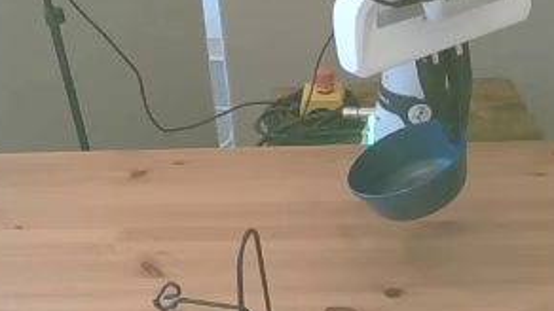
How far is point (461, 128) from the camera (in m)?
0.739
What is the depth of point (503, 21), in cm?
71.3
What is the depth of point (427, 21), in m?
0.680
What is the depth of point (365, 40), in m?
0.659
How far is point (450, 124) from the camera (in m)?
0.732
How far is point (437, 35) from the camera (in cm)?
68.8
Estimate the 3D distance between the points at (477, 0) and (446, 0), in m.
0.032
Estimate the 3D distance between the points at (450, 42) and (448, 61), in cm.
2.1
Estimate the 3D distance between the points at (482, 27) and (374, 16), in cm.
11.7
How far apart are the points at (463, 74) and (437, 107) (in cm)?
4.0
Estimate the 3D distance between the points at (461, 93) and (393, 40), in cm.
10.0
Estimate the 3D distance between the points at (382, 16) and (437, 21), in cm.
5.7
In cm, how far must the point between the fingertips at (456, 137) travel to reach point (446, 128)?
1.9
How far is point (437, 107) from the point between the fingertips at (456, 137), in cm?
4.1
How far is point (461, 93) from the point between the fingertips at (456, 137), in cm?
4.8
